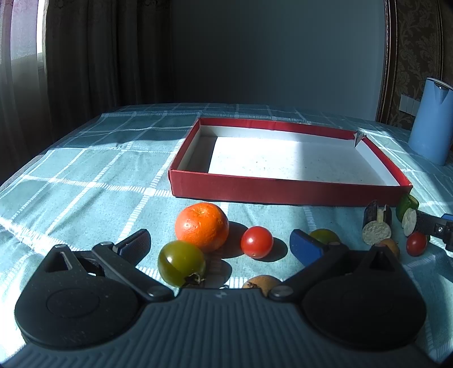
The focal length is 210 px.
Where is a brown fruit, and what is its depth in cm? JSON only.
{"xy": [266, 282], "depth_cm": 11.7}
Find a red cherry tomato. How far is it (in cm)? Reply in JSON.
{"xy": [257, 240], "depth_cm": 15.7}
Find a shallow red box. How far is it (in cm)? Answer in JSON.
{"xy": [228, 160], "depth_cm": 30.1}
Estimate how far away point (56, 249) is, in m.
0.07
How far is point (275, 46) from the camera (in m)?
0.96
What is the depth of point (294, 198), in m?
0.21
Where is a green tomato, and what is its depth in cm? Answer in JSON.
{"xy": [181, 263], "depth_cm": 12.8}
